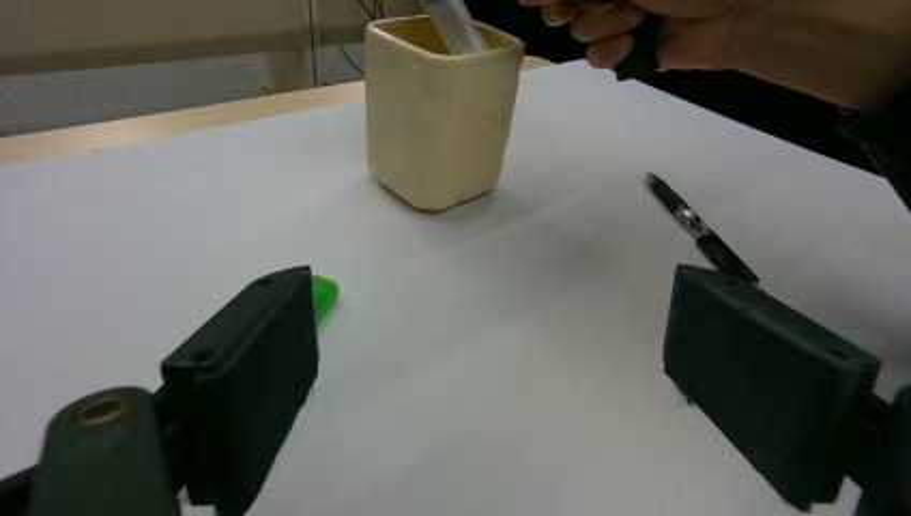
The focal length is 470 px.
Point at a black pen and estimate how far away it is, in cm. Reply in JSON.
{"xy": [718, 252], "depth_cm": 32.5}
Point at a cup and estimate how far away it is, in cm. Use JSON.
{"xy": [441, 95], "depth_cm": 27.5}
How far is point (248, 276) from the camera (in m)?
0.27
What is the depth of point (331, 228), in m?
0.32
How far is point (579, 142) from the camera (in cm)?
45.8
